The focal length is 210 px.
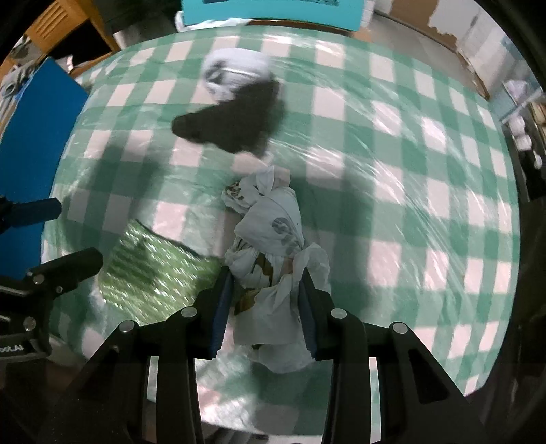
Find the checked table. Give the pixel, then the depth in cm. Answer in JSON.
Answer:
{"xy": [409, 204], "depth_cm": 15.1}

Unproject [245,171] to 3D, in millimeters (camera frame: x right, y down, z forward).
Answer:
(-15, -40, 166)

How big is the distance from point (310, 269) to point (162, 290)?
10.6 cm

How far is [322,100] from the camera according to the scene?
0.169 m

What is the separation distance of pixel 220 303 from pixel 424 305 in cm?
16.9

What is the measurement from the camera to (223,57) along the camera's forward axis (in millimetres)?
128

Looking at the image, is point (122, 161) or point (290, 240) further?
point (122, 161)

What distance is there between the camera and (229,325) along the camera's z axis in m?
0.133

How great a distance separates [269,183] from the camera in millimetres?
128

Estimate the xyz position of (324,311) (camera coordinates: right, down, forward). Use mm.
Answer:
(23, 34, 72)

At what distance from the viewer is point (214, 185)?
0.164m

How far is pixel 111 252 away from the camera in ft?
0.506

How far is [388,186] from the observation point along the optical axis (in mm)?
156

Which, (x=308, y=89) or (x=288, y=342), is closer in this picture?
(x=288, y=342)

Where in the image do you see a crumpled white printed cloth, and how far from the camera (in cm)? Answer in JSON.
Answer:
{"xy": [273, 232], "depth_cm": 10.7}

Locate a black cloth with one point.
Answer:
(235, 126)

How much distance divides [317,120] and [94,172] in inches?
9.03

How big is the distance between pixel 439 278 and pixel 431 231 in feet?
0.147

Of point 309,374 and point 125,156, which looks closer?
point 309,374

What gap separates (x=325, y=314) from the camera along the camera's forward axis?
71 mm
